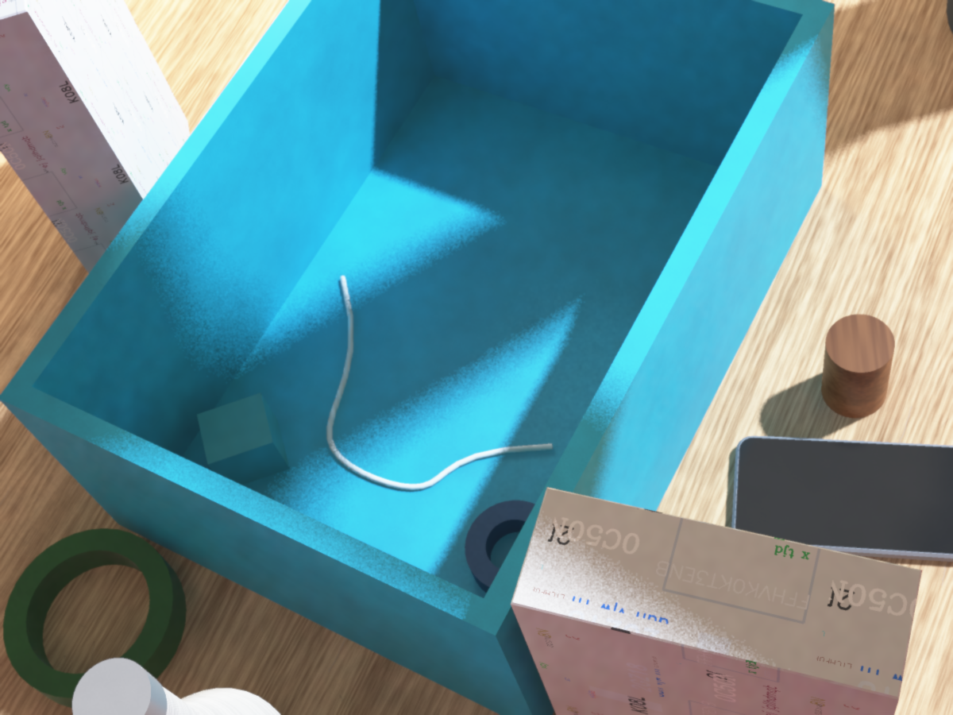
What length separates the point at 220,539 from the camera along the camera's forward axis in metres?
0.784

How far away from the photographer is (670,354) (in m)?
0.754

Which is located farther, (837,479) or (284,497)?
(284,497)

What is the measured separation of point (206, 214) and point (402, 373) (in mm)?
163

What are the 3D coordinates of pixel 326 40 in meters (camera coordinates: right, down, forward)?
(-0.093, -0.196, 0.899)

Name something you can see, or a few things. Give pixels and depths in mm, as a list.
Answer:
- block (243,440): 876 mm

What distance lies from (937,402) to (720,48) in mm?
246

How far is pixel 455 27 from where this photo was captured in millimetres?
979

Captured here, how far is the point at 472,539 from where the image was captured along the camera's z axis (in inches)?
33.09

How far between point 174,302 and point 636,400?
29.1 centimetres

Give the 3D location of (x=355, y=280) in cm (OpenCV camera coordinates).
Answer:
(-8.1, -5.2, 96.7)

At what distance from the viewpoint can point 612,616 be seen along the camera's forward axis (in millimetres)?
602

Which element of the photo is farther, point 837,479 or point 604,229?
point 604,229

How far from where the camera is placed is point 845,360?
81.9 cm

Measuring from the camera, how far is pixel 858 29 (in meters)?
1.005

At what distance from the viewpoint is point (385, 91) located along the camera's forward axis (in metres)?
0.987

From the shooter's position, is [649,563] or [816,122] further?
[816,122]

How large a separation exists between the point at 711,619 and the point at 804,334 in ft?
1.121
